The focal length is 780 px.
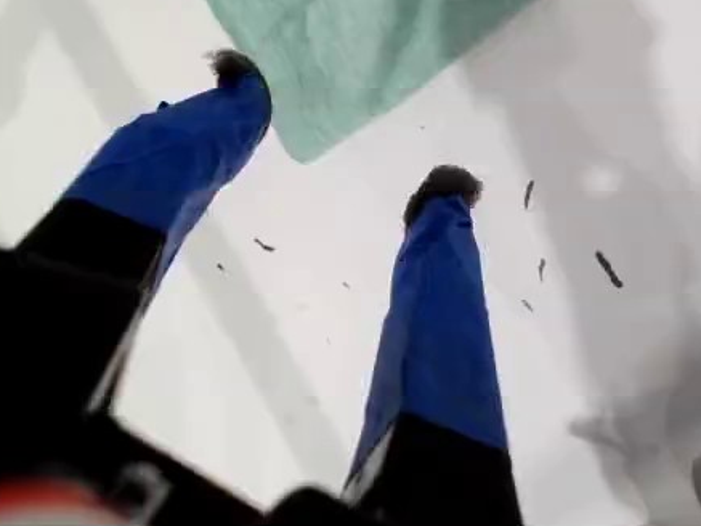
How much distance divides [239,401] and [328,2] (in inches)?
7.94

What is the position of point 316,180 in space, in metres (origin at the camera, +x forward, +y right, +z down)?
(0.332, -0.014, -0.035)

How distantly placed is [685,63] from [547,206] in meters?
0.068

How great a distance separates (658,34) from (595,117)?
0.034 meters

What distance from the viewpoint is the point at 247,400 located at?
1.299 feet

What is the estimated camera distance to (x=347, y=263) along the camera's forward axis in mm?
339

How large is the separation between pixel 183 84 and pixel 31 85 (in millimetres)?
92

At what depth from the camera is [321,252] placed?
344 mm

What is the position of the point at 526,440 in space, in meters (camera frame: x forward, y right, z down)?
(0.326, 0.074, 0.074)

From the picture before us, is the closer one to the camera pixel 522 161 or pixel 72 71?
pixel 522 161

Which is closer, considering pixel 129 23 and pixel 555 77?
pixel 555 77

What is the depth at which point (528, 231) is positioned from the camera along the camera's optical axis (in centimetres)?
29.3

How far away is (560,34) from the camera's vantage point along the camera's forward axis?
0.262 meters

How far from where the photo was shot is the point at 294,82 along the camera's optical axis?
32.0cm

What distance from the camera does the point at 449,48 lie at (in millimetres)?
282

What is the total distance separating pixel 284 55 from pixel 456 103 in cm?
7.6

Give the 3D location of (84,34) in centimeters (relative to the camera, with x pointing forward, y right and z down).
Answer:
(36.3, -11.9, -10.3)

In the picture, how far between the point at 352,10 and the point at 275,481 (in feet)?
0.781

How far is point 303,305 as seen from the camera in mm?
359

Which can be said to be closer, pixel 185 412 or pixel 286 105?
pixel 286 105

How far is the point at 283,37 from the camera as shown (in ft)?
1.032
